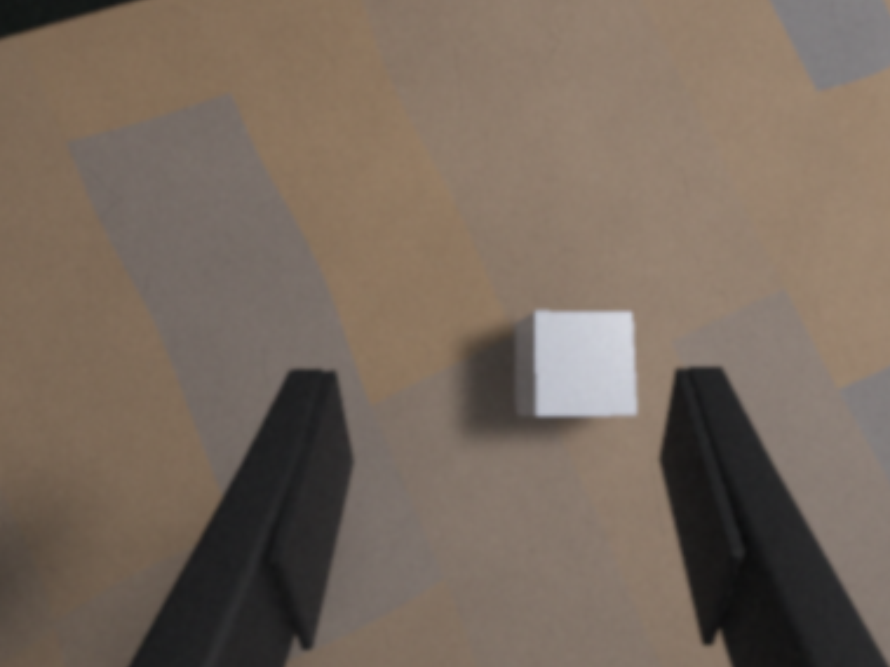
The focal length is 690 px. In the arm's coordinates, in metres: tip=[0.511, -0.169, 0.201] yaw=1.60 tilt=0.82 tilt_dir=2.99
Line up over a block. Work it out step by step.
Block: at (576, 365)
Where the gripper would land, going straight down: (445, 410)
Offset right in the image ≈ 0.034 m
Offset up in the image ≈ 0.012 m
Image right, in the arm's axes = (cos(yaw), sin(yaw)) = (cos(1.60), sin(1.60)) = (-0.029, 1.000)
Image up, in the arm's axes = (-sin(yaw), cos(yaw)) = (-1.000, -0.029)
Move = offset right × image right + offset up × image up = 0.034 × (-0.029, 1.000) + 0.012 × (-1.000, -0.029) = (-0.013, 0.034) m
New position = tip + move = (0.511, -0.169) + (-0.013, 0.034) = (0.498, -0.135) m
Distance to move = √((-0.013)² + 0.034²) = 0.036 m
Lined up to begin with (within 0.02 m)? 0.036 ≥ 0.02, so no
